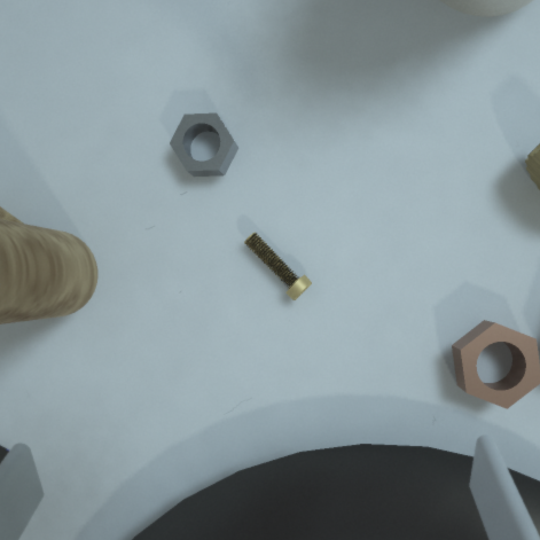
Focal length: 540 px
Q1. Find: distance between gripper tips and the nut at 517,374. Report lengths in millimeters. A rough figure will do.
A1. About 118 millimeters straight-line.

Q2. Which direction, left or right, aligns the end effector with the nut at 190,132?
A2. I'd say left.

Q3. Hey, is the hand aimed at pixel 271,22 to within about 40 millimeters? Reply YES or NO.
A3. NO

Q4. What's the spacing between the jaw tips and the bolt at 278,266 in millimeters? A rough figure will do.
A4. Around 98 millimeters to the bolt at 278,266.

